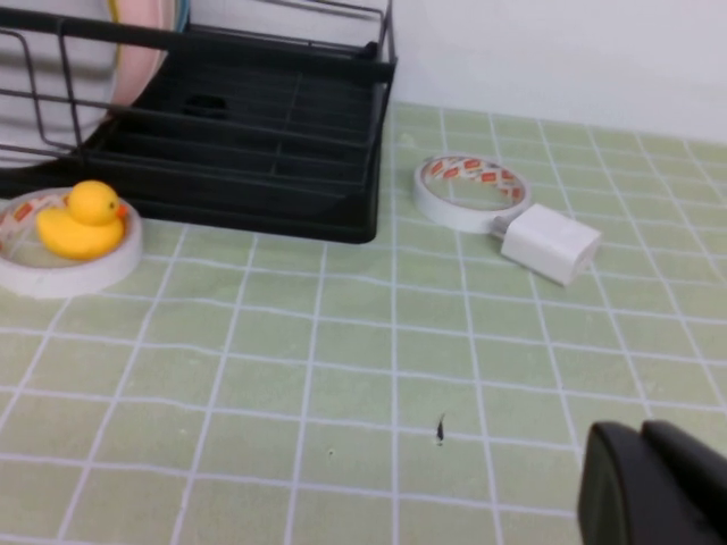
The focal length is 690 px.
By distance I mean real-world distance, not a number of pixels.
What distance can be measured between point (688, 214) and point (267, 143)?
36.6cm

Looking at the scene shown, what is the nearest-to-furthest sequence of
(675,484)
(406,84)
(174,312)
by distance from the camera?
(675,484)
(174,312)
(406,84)

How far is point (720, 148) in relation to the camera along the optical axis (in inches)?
28.37

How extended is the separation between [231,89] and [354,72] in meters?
0.24

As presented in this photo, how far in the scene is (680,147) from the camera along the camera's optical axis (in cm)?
70.9

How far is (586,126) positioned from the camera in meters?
0.72

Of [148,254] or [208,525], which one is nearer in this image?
[208,525]

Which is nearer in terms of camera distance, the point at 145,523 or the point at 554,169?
the point at 145,523

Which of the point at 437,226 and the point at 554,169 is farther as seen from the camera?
the point at 554,169

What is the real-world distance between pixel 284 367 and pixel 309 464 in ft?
0.22

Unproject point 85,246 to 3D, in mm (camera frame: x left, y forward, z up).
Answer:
(170, 430, 25)

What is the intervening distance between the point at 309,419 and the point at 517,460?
113 millimetres

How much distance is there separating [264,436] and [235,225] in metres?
0.18

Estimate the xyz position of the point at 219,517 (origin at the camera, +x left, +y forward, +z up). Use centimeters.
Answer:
(6.5, 31.9, -10.6)

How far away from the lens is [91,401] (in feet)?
1.17

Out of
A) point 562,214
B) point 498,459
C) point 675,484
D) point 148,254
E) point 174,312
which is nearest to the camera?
point 675,484

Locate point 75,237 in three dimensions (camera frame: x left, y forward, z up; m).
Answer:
(0.176, 0.428, 0.031)

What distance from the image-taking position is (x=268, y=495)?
33.1cm

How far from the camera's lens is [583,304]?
1.580 feet

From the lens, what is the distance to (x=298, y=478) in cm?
34.1

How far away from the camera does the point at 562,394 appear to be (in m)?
0.41

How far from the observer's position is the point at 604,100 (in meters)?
0.71

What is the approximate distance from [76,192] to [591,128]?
20.19 inches
